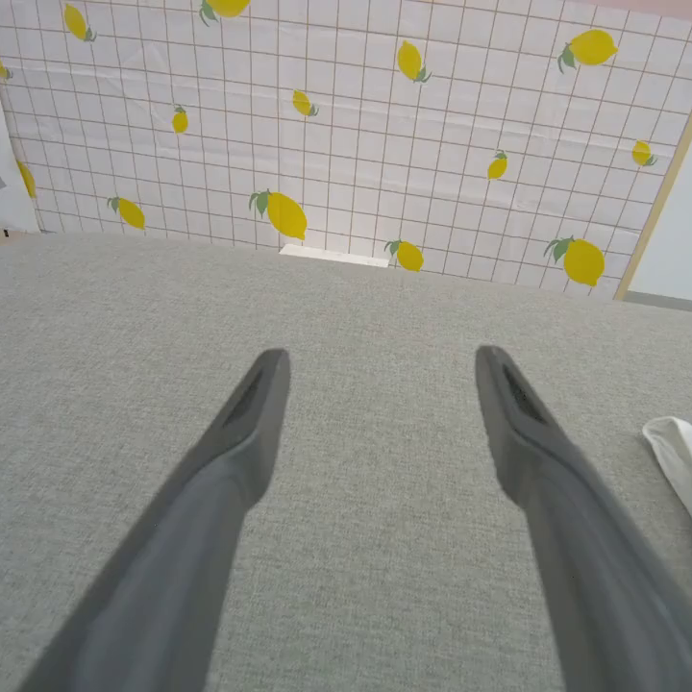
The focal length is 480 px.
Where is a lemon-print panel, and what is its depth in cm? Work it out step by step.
Location: (346, 124)
Edges: (13, 148), (681, 148)
Size in pixels = 681 - 13 = 668 px
True size ≈ 122.3 cm
Depth = focal length * true size / size in pixels = 480 * 122.3 / 668 = 87.9 cm
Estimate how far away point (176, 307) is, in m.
0.34
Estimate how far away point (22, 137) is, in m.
0.91
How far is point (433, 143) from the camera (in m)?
0.81
